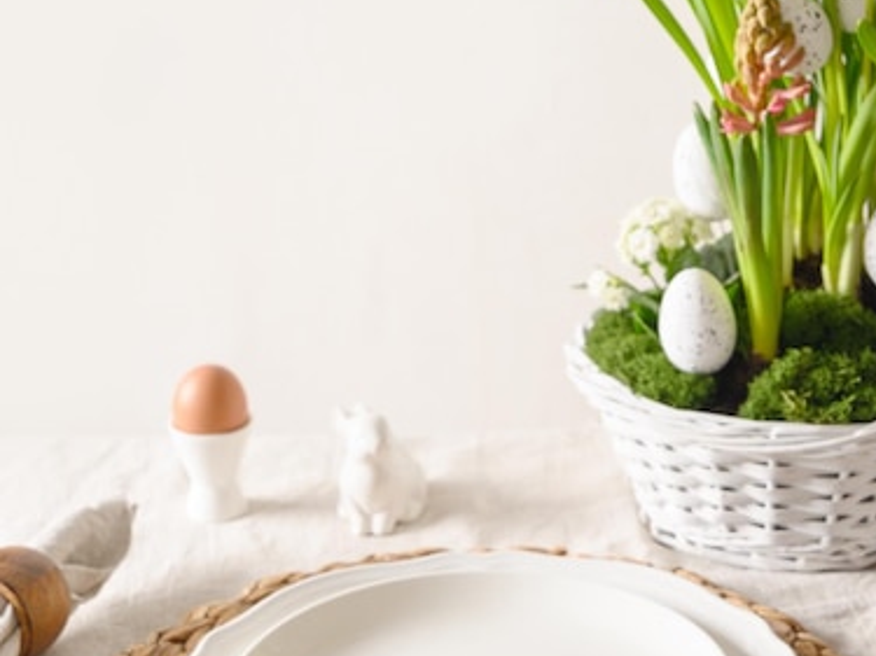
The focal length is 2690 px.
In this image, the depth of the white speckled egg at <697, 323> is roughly 1.4 m.
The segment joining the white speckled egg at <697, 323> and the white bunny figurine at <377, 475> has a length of 0.2 m.
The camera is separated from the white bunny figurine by 1.5 m.
